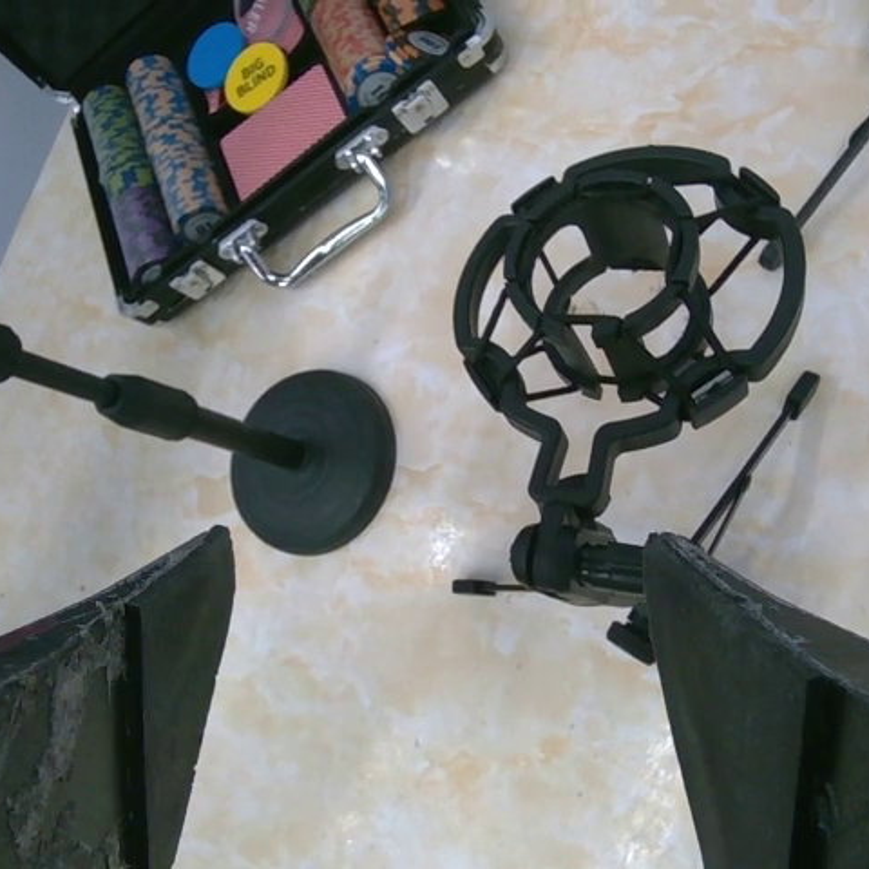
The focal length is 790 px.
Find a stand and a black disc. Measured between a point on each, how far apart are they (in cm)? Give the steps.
Stand: pixel (312, 442), depth ≈ 44.9 cm
Black disc: pixel (312, 506), depth ≈ 44.0 cm
Difference in the image plane ≈ 3.6 cm
Depth difference = 44.9 - 44.0 = 0.9 cm
Straight-line distance = √(difference in the image plane² + depth difference²) = √(3.6² + 0.9²) = 3.7 cm
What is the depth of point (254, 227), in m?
0.488
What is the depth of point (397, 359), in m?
0.459
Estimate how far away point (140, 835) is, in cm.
10.4
